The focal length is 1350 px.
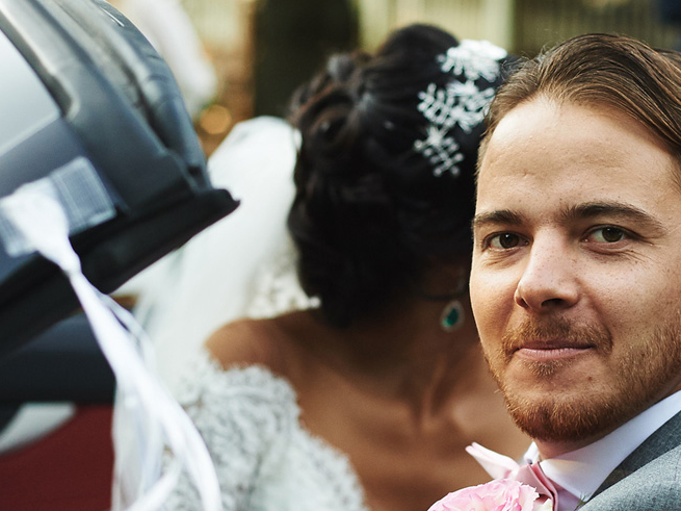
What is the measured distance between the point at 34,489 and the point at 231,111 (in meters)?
7.09

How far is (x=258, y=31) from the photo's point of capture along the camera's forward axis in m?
7.76

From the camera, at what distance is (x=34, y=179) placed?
96cm

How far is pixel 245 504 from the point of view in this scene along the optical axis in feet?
6.86

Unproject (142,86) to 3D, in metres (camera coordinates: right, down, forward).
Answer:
(-0.14, -0.12, 1.00)

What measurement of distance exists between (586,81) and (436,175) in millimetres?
710

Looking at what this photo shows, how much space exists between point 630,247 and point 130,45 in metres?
0.49

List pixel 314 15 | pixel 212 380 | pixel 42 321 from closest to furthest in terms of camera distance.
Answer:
1. pixel 42 321
2. pixel 212 380
3. pixel 314 15

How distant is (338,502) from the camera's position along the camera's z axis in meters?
2.08

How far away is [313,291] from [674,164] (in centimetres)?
90

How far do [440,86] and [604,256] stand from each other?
0.81m

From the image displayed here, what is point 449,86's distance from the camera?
201 centimetres

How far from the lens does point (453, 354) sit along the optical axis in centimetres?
210

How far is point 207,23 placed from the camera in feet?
42.3

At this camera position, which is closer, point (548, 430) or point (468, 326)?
point (548, 430)

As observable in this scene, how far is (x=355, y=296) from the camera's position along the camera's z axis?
81.2 inches

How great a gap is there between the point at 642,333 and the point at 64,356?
65.3 inches

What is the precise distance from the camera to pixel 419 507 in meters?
2.08

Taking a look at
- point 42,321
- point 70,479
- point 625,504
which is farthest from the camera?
point 70,479

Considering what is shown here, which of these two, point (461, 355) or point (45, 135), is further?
point (461, 355)

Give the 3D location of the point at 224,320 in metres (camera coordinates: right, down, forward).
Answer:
(-0.19, 0.11, 2.30)

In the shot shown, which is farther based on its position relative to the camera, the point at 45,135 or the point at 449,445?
the point at 449,445

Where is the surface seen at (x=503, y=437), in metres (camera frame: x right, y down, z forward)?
(0.25, 0.28, 2.06)
